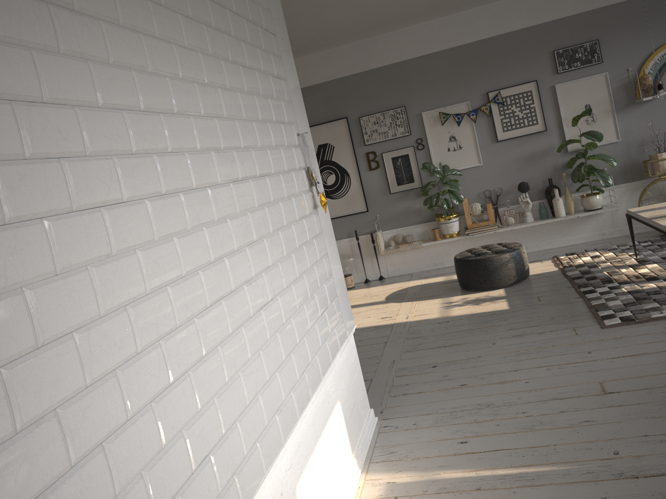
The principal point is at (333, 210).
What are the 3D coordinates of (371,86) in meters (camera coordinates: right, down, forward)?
(0.48, -1.55, 7.20)

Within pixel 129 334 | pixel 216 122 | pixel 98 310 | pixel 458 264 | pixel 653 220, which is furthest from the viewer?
pixel 458 264

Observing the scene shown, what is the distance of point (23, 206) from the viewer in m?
1.11

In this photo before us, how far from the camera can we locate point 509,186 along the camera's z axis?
698cm

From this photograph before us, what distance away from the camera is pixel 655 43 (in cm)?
644

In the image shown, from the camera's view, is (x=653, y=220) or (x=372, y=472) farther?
(x=653, y=220)

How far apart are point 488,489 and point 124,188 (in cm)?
206

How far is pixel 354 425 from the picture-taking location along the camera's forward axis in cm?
303

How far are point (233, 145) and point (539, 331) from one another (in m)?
3.07

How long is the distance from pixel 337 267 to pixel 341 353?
49 cm

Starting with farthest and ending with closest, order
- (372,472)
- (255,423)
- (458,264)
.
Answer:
(458,264) → (372,472) → (255,423)

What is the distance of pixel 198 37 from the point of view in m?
2.06

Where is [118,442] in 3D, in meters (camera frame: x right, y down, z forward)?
(-0.46, 0.50, 1.23)

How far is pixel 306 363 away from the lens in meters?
2.45

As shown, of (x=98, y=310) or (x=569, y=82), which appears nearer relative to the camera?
(x=98, y=310)

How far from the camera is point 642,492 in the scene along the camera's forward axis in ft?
7.48

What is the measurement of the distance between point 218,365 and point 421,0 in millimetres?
5116

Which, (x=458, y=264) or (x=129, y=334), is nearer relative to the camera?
(x=129, y=334)

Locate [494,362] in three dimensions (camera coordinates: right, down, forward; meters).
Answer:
(1.10, 1.03, 3.90)

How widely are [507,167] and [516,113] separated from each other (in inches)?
25.5

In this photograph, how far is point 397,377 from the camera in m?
4.02

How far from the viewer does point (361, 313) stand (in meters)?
5.94

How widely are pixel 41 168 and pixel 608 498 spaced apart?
237cm
